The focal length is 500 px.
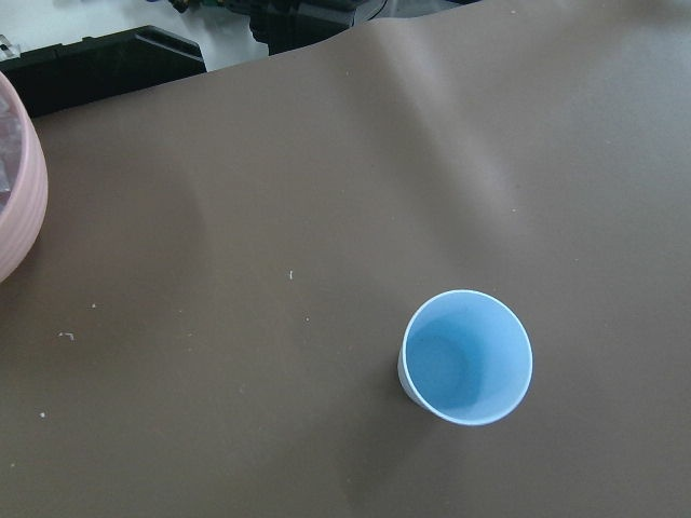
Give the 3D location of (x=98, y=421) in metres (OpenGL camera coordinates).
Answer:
(-0.170, -0.110, -0.344)

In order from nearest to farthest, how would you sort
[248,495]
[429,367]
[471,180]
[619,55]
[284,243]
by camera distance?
[248,495]
[429,367]
[284,243]
[471,180]
[619,55]

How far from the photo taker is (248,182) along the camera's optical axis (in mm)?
408

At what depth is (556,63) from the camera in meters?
0.465

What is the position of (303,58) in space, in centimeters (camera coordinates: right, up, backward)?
(-3.8, 18.2, -45.0)

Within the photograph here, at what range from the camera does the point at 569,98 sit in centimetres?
45.3

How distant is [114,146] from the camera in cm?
41.2

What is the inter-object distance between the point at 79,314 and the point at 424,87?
338 mm

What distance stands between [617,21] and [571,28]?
0.049m

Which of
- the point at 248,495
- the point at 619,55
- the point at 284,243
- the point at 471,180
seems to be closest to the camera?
the point at 248,495

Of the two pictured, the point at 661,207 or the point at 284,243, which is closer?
the point at 284,243

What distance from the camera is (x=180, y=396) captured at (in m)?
0.353

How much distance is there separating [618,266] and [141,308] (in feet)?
1.220

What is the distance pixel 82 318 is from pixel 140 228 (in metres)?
0.079

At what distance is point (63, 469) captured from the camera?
333 millimetres

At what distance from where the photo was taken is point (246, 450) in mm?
344

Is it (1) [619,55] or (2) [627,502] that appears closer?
(2) [627,502]

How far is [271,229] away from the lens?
39.6 centimetres

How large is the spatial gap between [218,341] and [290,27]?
30.5cm

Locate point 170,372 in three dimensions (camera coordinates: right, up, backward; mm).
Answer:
(-125, -79, -357)

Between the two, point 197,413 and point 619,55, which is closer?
point 197,413

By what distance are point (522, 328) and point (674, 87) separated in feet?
1.079

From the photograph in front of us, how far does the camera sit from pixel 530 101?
1.473 feet
